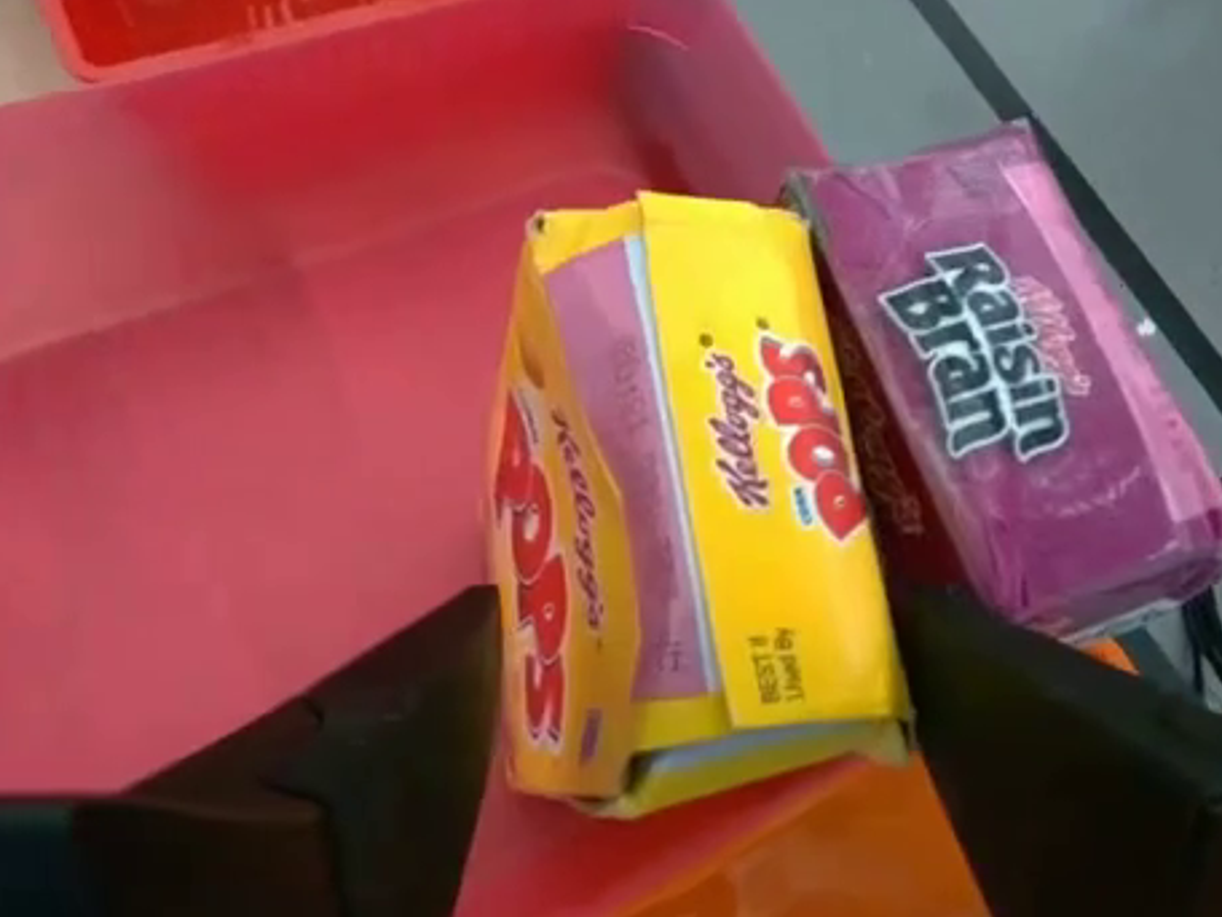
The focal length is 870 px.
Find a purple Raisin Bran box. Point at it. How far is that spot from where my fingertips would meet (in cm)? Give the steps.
Where the fingertips would meet: at (697, 622), depth ≈ 10.9 cm
Purple Raisin Bran box: at (1041, 478), depth ≈ 11.0 cm
Forward = object depth - fingertip depth = 11.0 - 10.9 = 0.1 cm
Right of the fingertips ≈ 4.4 cm
Down from the fingertips ≈ -1.8 cm
Total distance = sqrt(forward^2 + right^2 + down^2) = sqrt(0.1^2 + 4.4^2 + (-1.8)^2) = 4.8 cm
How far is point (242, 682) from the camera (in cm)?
20.5
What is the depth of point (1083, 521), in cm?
10.9
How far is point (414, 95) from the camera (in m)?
0.226
